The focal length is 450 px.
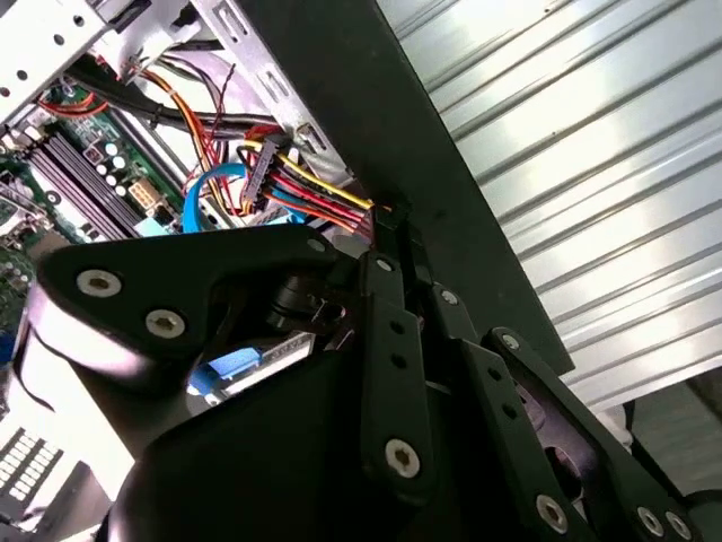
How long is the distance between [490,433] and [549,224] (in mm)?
321

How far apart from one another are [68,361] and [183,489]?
0.099ft

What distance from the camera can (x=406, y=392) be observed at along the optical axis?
76mm

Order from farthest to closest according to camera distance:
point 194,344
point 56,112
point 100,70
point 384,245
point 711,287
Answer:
point 711,287
point 56,112
point 100,70
point 384,245
point 194,344

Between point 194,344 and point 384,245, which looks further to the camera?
point 384,245

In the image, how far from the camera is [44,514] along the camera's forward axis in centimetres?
37.8

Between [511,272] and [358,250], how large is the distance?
0.08 meters

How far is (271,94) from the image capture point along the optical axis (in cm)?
15.1

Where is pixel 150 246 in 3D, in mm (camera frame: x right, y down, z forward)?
(-40, -4, 85)

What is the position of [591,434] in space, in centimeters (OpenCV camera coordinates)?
(5.2, 3.7, 9.8)

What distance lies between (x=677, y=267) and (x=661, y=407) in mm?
1182

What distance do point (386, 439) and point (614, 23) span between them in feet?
1.08

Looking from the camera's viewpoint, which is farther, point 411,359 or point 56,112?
point 56,112

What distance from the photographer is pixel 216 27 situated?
0.14m

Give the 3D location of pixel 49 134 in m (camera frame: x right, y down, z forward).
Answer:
(-0.213, -0.092, 0.303)

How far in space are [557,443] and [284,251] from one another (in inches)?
3.09

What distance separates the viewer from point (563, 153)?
331 millimetres

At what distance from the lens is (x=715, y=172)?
336mm

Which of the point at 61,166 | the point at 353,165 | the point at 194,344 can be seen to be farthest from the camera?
the point at 61,166

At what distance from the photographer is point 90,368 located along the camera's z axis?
0.227 feet

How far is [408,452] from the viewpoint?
0.213 ft

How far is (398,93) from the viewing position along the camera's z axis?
14.5 cm

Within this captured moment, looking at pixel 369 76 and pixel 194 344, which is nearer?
pixel 194 344
